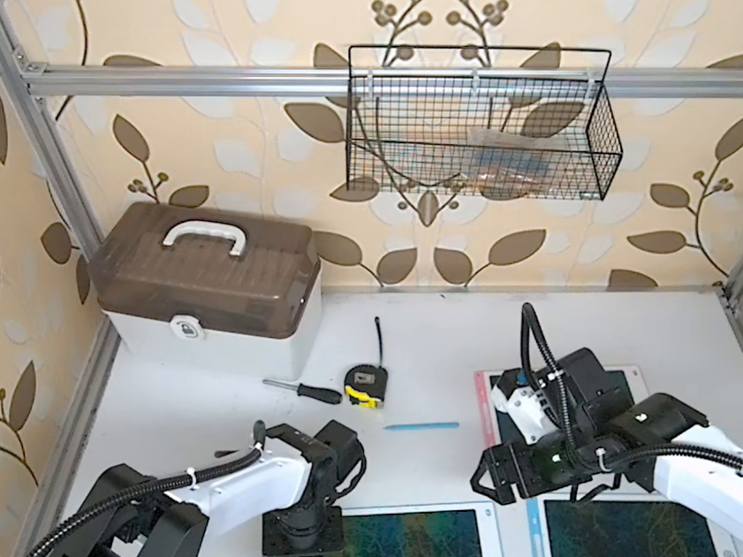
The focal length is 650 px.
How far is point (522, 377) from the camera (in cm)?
76.4
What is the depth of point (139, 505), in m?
0.518
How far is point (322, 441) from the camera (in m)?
0.773
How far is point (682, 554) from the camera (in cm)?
90.4
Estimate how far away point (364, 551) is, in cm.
91.2
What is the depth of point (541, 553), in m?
0.913
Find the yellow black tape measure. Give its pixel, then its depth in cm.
(366, 386), 106.7 cm
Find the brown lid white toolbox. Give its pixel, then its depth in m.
(237, 293), 0.945 m
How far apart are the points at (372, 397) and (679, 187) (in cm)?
62.2
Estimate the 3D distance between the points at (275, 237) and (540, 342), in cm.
51.4
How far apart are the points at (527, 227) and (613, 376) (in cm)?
30.2
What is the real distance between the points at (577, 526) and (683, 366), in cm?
37.1
